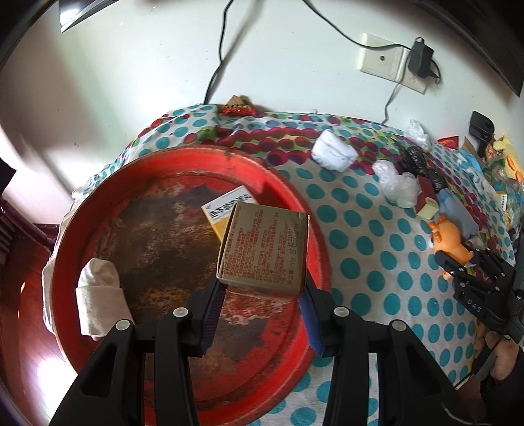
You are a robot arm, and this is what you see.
Prompt: Reply with right or left: which side of the rolled white cloth at <98, 300> is the tan cardboard box at <265, 251> on in the image?
Response: right

Prompt: Which is it in the photo: is the rolled white cloth at <98, 300> up or down from the round red tray at <98, 203>?
Response: down

Prompt: Does moving the round red tray at <98, 203> to where the rolled white cloth at <98, 300> is mean moving it farther from the camera or closer to the camera?
Response: closer

